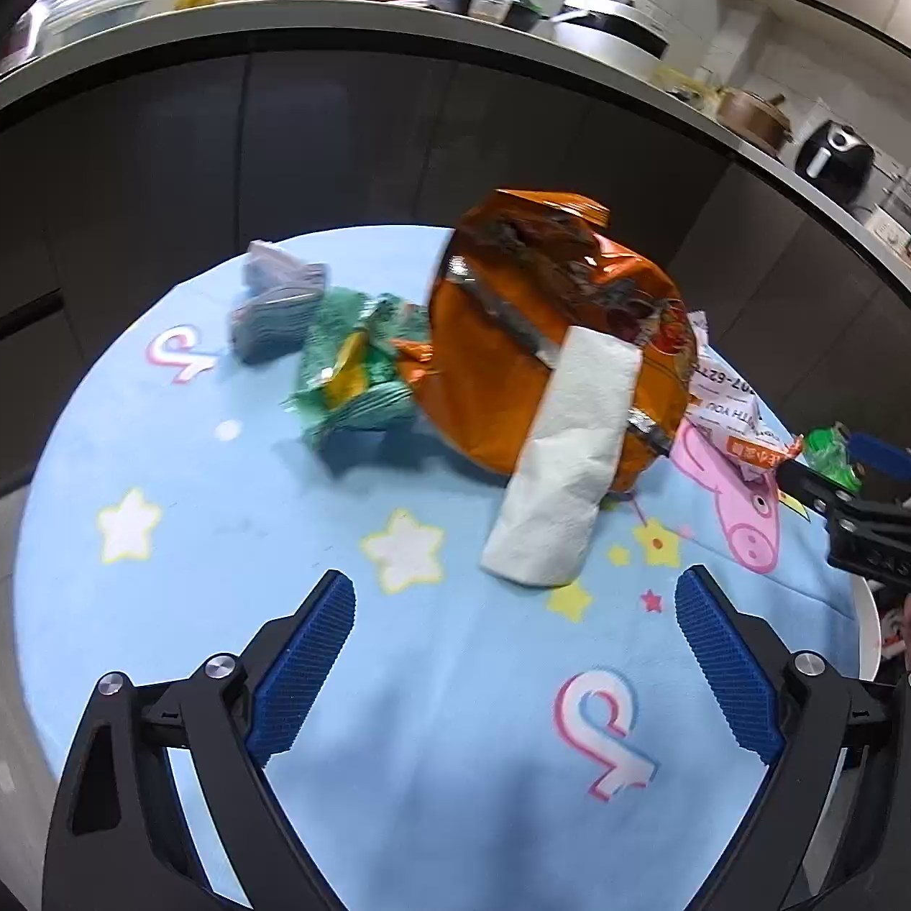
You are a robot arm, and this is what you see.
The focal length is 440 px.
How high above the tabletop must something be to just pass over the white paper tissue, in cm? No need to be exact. 8 cm
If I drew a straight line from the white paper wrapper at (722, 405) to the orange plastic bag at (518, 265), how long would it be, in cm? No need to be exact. 19 cm
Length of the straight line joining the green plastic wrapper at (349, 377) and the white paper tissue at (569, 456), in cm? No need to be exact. 10 cm
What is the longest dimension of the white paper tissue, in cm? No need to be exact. 12 cm
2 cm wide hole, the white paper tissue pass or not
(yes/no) no
